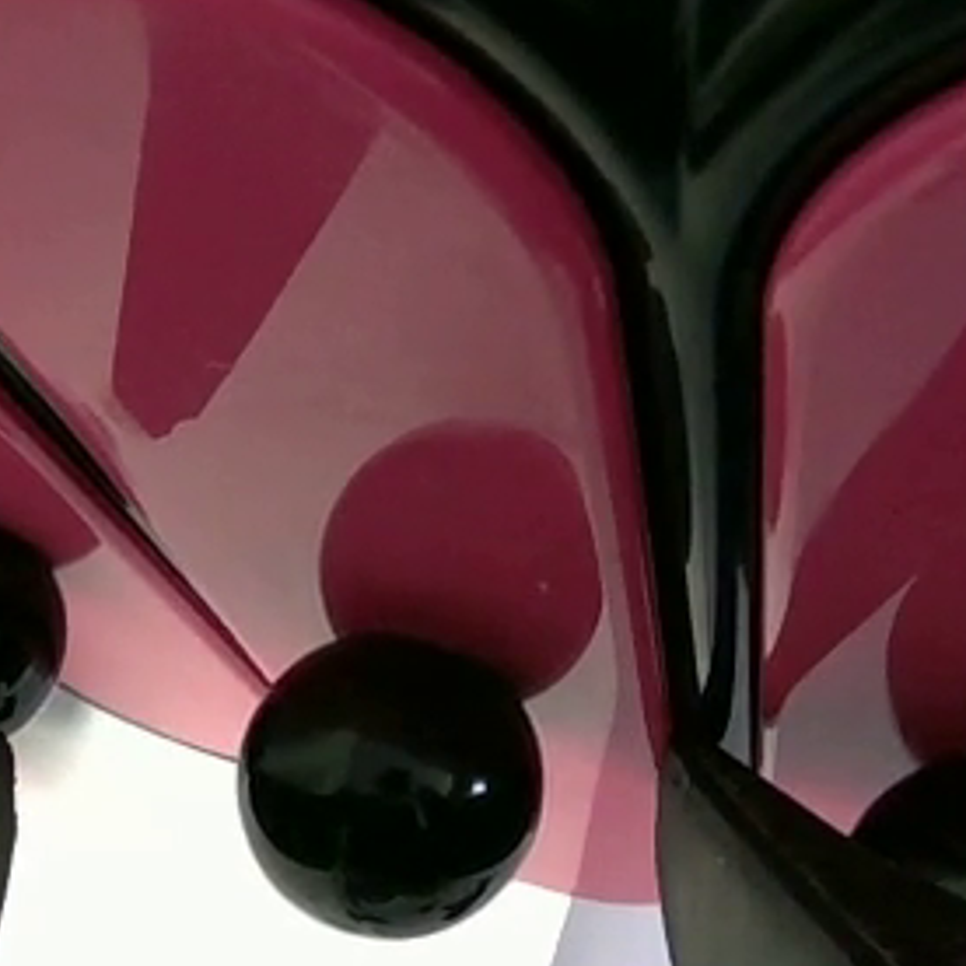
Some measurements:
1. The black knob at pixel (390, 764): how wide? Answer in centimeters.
Approximately 2.8 cm.
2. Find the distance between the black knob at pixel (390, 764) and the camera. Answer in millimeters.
Somewhere near 121 mm.
